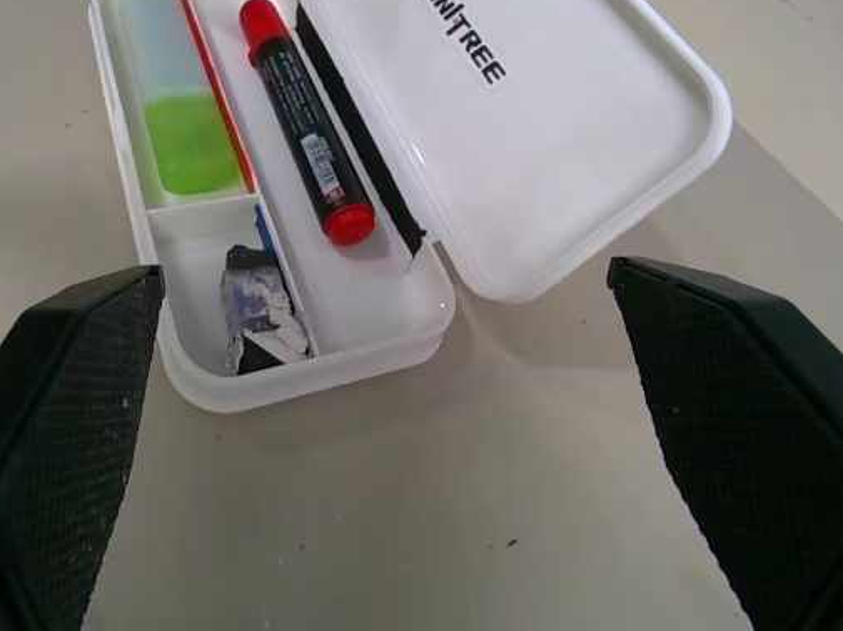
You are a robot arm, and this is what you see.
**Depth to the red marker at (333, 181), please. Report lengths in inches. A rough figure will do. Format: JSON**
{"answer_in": 8}

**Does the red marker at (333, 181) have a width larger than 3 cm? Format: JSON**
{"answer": false}

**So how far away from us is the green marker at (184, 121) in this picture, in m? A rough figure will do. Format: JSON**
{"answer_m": 0.22}

